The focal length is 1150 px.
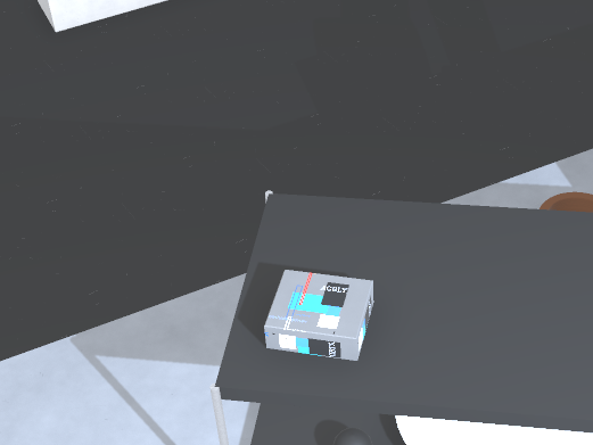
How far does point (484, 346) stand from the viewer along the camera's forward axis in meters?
1.01

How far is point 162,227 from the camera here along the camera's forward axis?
2.73m

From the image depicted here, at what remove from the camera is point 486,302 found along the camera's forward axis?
1.05 metres

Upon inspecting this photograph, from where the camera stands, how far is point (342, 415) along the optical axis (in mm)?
1195

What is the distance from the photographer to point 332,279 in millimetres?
1045

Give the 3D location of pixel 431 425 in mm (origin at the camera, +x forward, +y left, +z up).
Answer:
(1169, -138, -207)

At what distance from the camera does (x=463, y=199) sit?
1.47 m

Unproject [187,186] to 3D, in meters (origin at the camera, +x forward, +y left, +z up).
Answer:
(2.839, 0.270, 0.090)

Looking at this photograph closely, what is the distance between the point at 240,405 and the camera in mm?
1235

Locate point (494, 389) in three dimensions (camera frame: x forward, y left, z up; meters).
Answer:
(0.975, -0.169, -0.142)

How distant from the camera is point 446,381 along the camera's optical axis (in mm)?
985

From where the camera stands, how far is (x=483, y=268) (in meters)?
1.09
